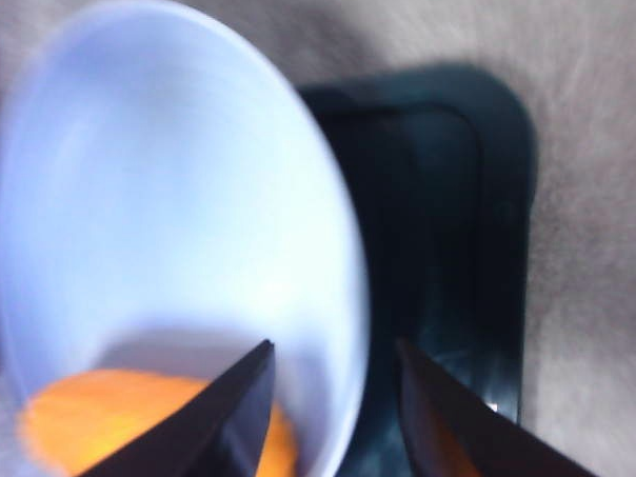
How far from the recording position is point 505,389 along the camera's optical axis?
13.7 cm

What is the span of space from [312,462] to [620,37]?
0.149 m

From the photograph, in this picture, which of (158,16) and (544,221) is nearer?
(544,221)

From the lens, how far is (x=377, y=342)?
15.9 centimetres

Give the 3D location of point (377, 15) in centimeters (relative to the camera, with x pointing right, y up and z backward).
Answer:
(2.0, 7.3, -15.6)

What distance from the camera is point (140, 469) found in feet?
0.224

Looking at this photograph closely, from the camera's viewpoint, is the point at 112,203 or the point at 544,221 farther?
the point at 112,203

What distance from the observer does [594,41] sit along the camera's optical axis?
0.123 meters

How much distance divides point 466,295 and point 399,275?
0.89 inches

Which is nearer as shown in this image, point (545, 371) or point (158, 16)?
point (545, 371)

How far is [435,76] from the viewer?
142mm

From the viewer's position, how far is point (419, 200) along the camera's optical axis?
0.491 feet

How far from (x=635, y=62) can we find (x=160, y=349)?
20.0 centimetres

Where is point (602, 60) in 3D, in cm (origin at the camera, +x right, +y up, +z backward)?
(7.5, 4.7, -12.3)

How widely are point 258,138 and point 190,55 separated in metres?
0.039

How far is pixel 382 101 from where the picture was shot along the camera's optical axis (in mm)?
152

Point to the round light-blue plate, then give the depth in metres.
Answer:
[146,178], 0.211 metres

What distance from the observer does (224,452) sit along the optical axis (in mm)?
82
